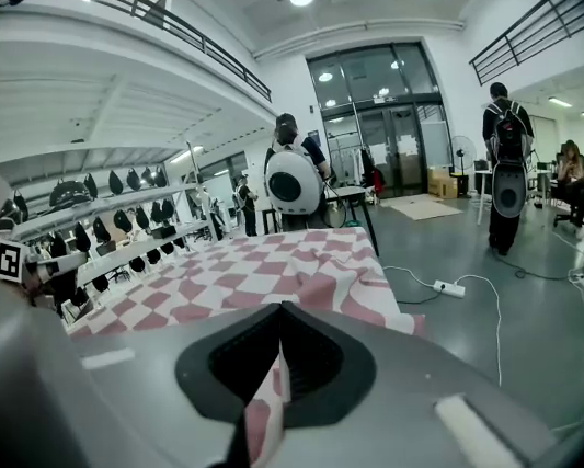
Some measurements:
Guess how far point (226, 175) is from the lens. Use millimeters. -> Roughly 5341 millimeters
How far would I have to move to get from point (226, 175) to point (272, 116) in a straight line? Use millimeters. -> Roughly 2811 millimeters
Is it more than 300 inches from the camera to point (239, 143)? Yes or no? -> No
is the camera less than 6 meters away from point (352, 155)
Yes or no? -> Yes
